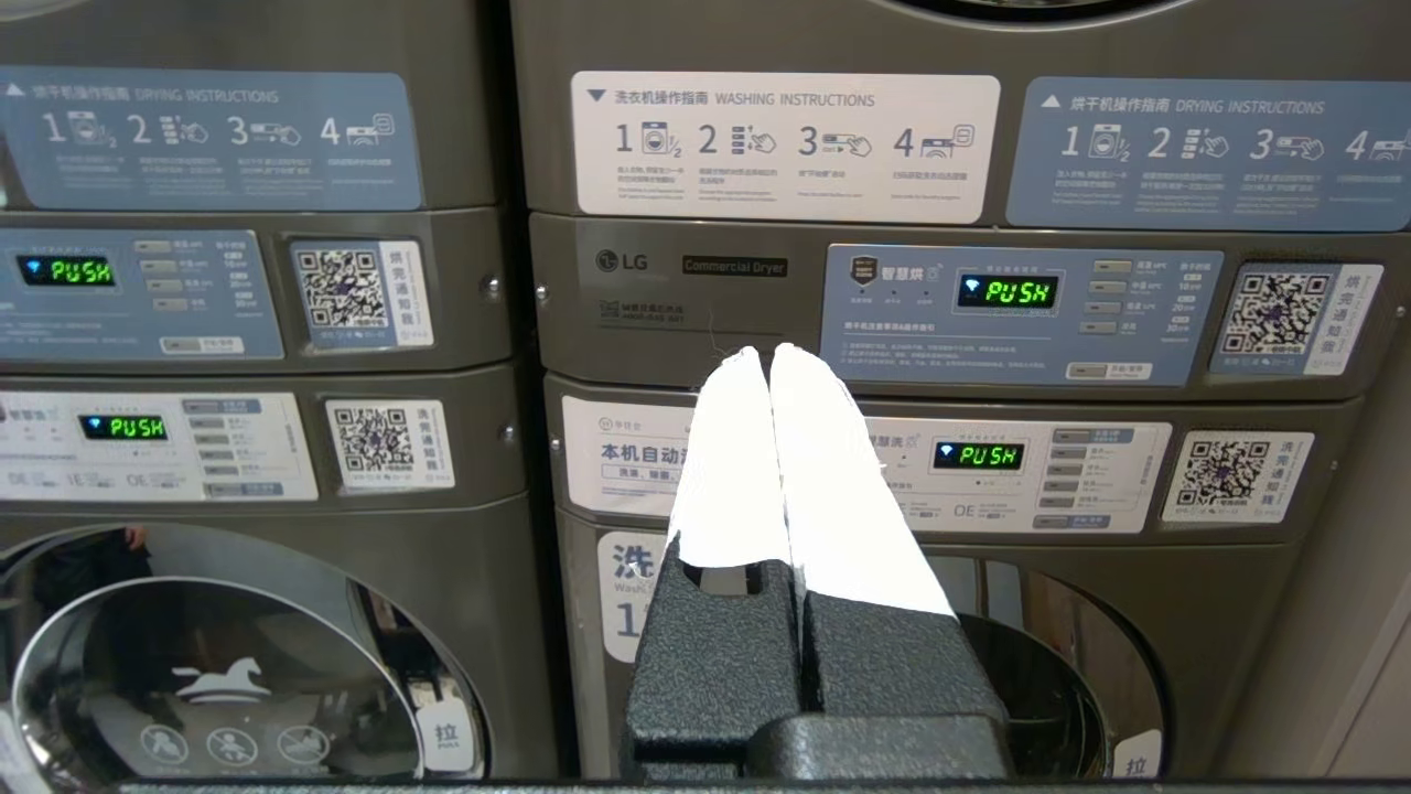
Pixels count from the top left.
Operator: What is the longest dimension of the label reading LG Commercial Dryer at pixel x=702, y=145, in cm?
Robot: 28.4 centimetres.
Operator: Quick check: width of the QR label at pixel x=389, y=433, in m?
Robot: 0.097 metres.
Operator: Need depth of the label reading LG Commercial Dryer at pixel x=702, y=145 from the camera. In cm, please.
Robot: 49.2 centimetres.
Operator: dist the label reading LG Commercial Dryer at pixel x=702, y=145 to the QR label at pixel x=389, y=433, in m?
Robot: 0.363 metres.
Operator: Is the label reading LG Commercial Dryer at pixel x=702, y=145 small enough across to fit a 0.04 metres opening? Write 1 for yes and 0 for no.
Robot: 0
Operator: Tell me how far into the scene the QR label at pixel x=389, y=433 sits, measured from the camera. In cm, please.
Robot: 61.8 centimetres.
